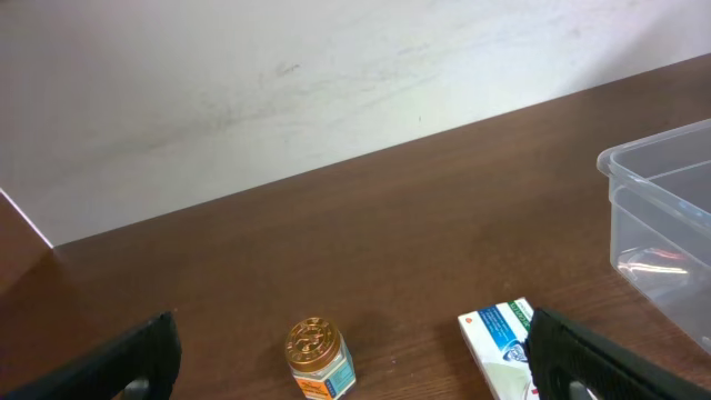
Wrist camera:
**Question:** Out of the box seen at 494,327 and the container seen at 656,167, which is closer to where the gripper's fingertips are?
**Answer:** The box.

**Question:** Vertical direction only, in the image: which way is the small gold-lidded jar from the container seen at 656,167, up or down?
**Answer:** Down.

**Question:** Does going left move the gripper toward the small gold-lidded jar?
**Answer:** Yes.

